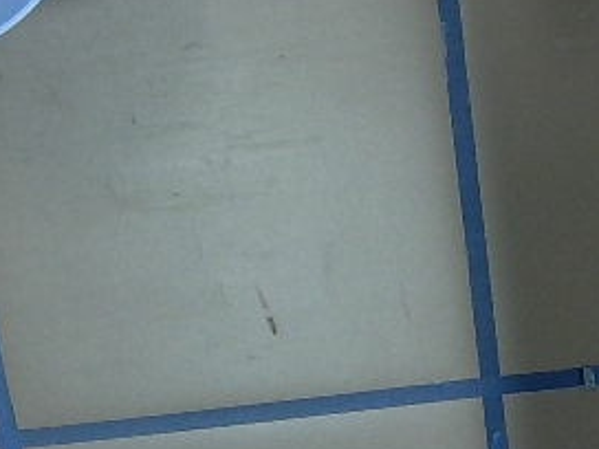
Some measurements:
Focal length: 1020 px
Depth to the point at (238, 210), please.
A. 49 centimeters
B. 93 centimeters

A

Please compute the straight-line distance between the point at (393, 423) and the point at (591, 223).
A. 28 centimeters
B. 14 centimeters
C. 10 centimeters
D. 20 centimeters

B

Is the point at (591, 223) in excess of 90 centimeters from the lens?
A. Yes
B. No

B

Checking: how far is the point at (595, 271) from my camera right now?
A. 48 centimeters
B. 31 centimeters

A

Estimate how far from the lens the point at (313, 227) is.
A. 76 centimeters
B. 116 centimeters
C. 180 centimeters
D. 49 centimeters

D

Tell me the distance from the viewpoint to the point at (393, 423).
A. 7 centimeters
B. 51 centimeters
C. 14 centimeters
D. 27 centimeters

B

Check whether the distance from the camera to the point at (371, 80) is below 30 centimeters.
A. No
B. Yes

A

